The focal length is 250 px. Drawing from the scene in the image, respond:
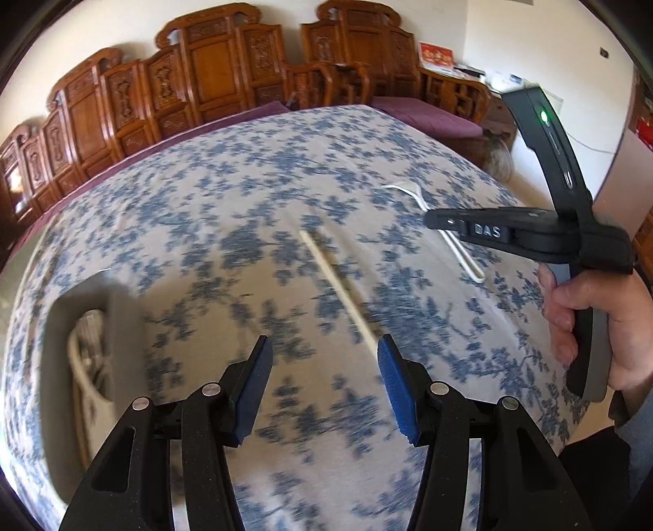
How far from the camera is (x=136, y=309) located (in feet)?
0.615

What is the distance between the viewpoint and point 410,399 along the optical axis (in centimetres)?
7.4

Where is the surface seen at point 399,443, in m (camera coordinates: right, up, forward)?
(0.049, -0.111, 0.137)

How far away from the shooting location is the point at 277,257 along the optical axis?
237mm

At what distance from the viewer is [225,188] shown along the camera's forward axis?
0.320 m

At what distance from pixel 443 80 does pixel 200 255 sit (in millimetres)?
1446

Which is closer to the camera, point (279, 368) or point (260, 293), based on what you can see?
point (279, 368)

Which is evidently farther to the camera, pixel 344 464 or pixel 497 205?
pixel 497 205

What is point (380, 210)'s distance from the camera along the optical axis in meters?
0.279

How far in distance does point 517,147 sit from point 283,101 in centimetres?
150.8

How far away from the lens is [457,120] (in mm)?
852

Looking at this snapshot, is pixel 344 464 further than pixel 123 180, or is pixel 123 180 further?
pixel 123 180

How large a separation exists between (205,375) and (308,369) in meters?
0.080

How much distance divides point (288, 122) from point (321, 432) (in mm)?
579

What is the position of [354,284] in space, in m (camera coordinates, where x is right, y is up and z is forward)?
(0.024, -0.006, 0.216)

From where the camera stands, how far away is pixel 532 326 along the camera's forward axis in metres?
0.181

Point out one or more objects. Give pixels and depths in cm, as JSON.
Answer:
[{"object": "table", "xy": [285, 171], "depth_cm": 33.5}, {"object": "pale chopstick", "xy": [338, 286], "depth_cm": 21.6}, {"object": "grey utensil holder", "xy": [118, 326], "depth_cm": 14.3}]

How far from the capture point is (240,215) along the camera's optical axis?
0.280m
